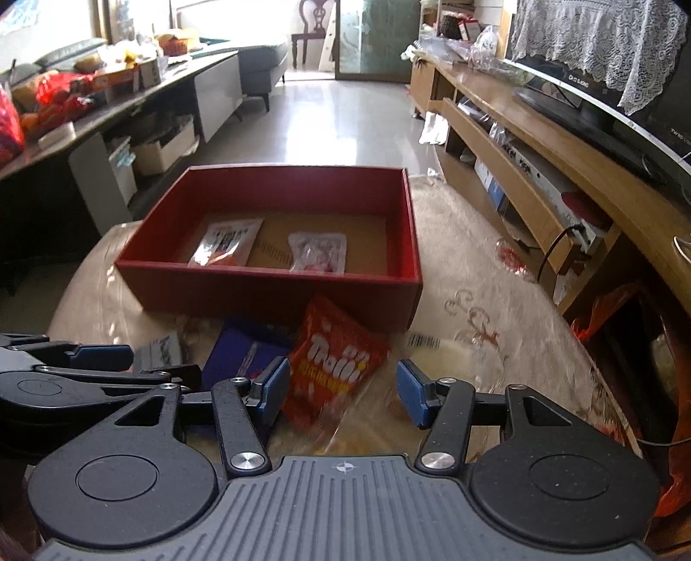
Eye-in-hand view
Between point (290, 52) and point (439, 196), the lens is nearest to point (439, 196).
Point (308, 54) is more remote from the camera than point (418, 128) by 1.17 m.
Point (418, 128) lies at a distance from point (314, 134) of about 0.50 m.
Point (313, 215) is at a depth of 0.38 m.
